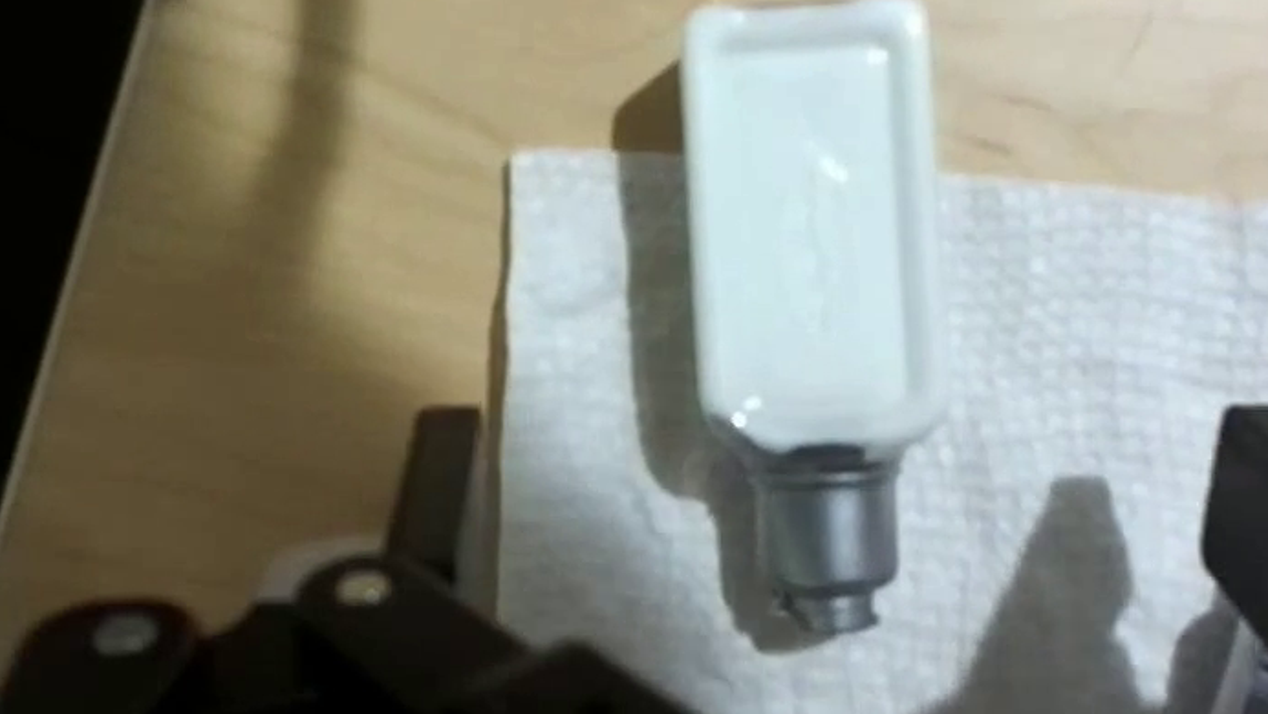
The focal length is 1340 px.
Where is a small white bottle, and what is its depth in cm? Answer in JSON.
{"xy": [816, 235], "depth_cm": 16.7}
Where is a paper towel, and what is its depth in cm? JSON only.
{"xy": [1089, 346], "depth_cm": 18.5}
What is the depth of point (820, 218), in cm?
16.7
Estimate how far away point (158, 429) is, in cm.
19.4
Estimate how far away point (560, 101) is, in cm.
19.2
